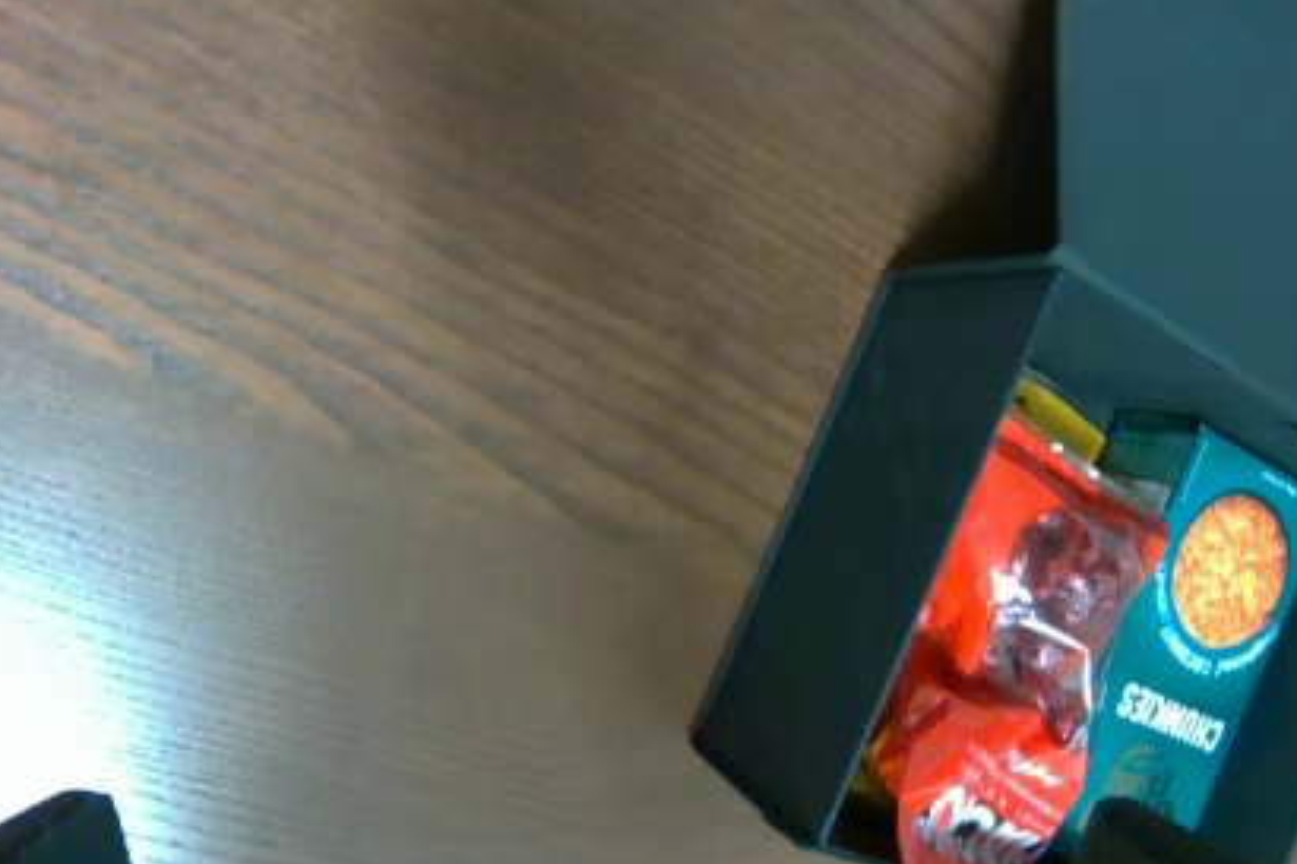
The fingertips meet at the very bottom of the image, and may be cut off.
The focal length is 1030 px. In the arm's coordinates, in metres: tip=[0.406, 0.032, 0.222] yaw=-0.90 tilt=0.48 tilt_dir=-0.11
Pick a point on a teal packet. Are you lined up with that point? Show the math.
Teal packet: at (1247, 517)
Where the gripper would land: (322, 508)
Offset right in the picture ~ 0.321 m
Offset up in the picture ~ -0.009 m
Picture right, in the arm's axes = (cos(yaw), sin(yaw)) = (cos(-0.90), sin(-0.90)) = (0.622, -0.783)
Picture up, in the arm's axes = (-sin(yaw), cos(yaw)) = (0.783, 0.622)
Move = offset right * picture right + offset up * picture up = 0.321 * (0.622, -0.783) + (-0.009) * (0.783, 0.622) = (0.193, -0.257) m
New position = tip + move = (0.406, 0.032) + (0.193, -0.257) = (0.599, -0.225) m
Length of the move = sqrt(0.193**2 + (-0.257)**2) = 0.321 m
Lined up (within 0.02 m)? 0.321 >= 0.02, so no
